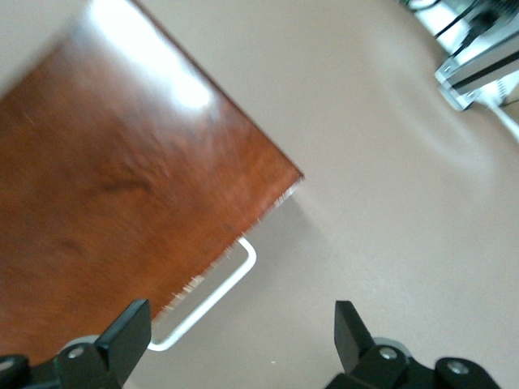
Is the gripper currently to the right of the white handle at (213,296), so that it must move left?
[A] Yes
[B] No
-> A
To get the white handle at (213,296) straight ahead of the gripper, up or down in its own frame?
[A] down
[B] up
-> A
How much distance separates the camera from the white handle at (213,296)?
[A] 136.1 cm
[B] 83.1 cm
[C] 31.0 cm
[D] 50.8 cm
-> D
